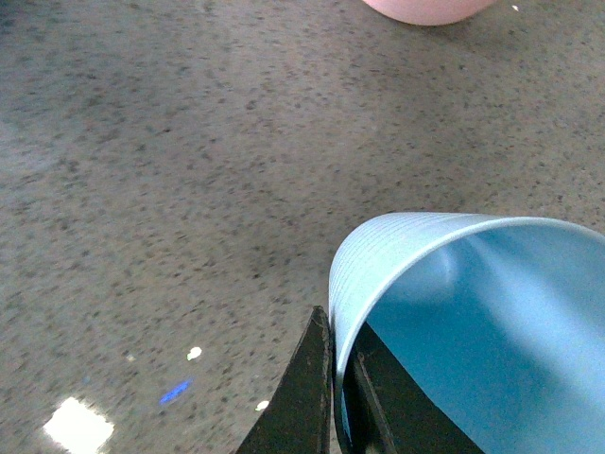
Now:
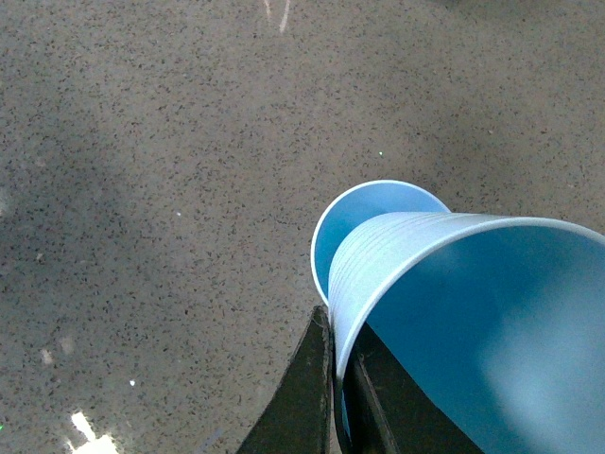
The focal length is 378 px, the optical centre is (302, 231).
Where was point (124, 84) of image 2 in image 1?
out of view
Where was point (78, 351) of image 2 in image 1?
out of view
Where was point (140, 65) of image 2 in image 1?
out of view
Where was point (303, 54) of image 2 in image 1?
out of view
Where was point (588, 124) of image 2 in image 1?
out of view
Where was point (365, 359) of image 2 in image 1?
on the gripper
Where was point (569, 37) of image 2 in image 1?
out of view
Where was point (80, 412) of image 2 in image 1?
out of view
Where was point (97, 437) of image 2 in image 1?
out of view
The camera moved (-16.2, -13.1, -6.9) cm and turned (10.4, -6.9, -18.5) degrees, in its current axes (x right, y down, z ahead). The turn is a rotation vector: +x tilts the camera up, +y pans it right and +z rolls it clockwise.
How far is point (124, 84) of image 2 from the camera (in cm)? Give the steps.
Same point in image 1: out of view, so can't triangulate
Depth by eye ≈ 26.7 cm
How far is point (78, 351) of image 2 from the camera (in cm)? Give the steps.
Same point in image 1: out of view, so can't triangulate
Depth by eye ≈ 22.4 cm
